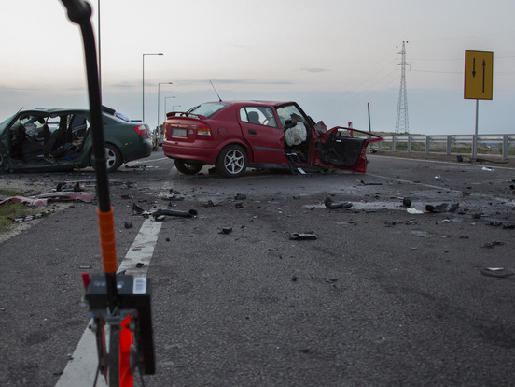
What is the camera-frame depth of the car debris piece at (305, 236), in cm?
589.5
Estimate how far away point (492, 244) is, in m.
5.57
